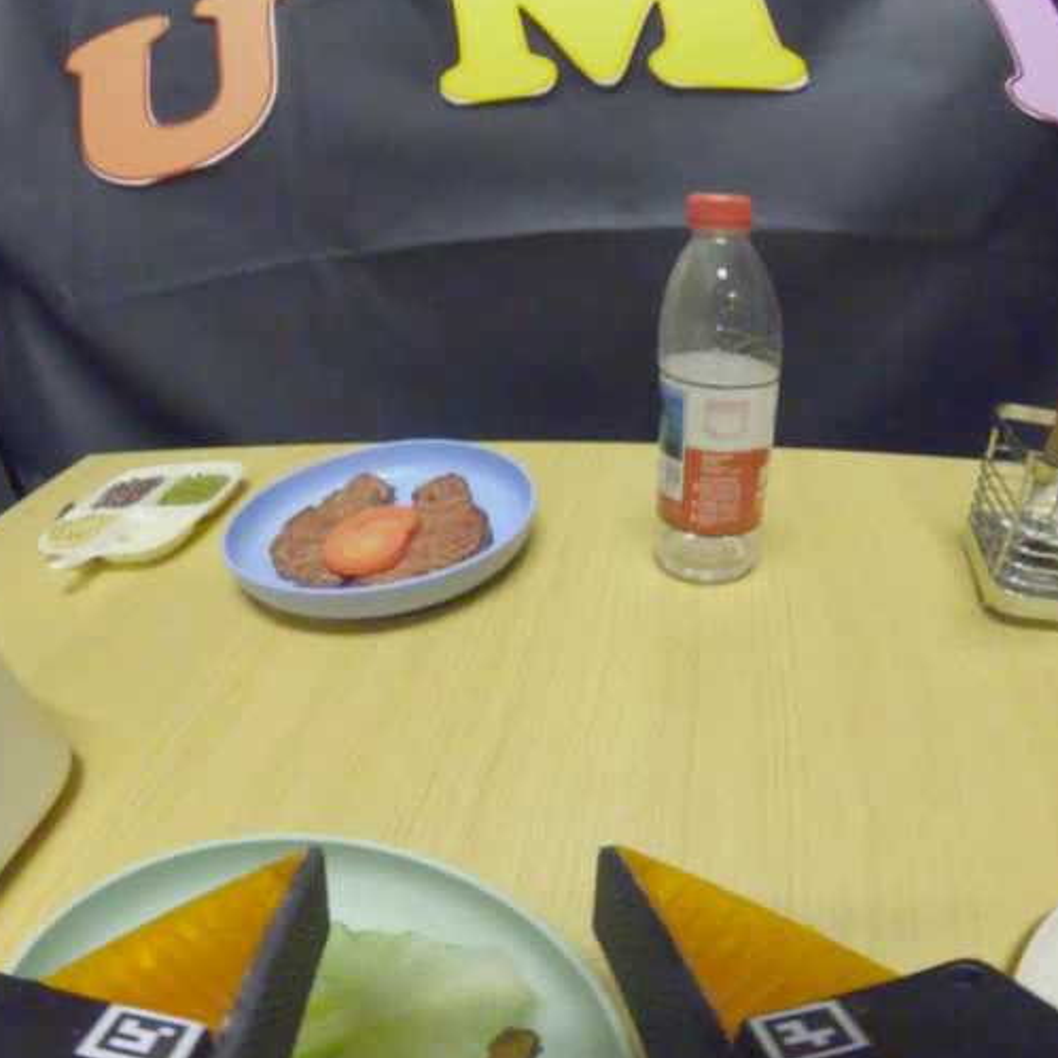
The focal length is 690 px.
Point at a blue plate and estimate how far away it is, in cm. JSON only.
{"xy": [403, 463], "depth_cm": 52.7}
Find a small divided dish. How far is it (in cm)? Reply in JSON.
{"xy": [130, 522], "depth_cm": 51.0}
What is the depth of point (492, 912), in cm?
18.4
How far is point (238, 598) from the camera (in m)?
0.416
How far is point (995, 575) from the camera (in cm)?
29.1
